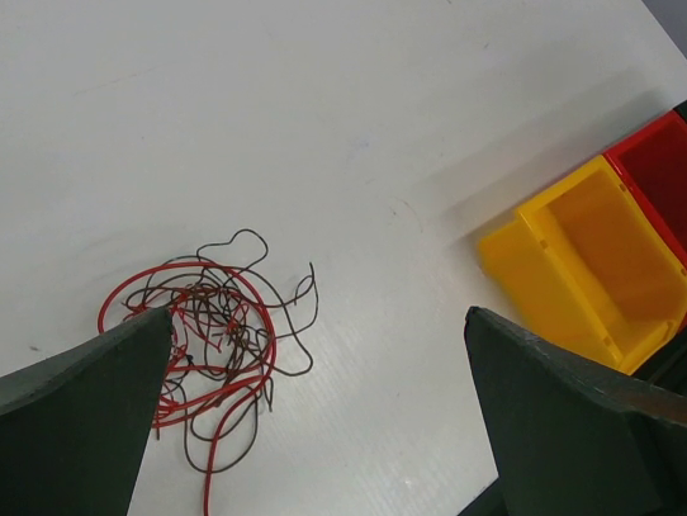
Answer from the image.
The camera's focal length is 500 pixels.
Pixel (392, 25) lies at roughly 0.52 m from the camera.
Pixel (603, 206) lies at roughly 0.46 m from the camera.
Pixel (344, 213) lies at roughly 0.44 m from the camera.
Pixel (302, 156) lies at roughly 0.44 m from the camera.
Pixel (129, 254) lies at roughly 0.37 m from the camera.
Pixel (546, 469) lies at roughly 0.10 m from the camera.
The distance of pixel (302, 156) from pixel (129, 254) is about 0.17 m.
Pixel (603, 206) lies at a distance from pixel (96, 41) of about 0.47 m.
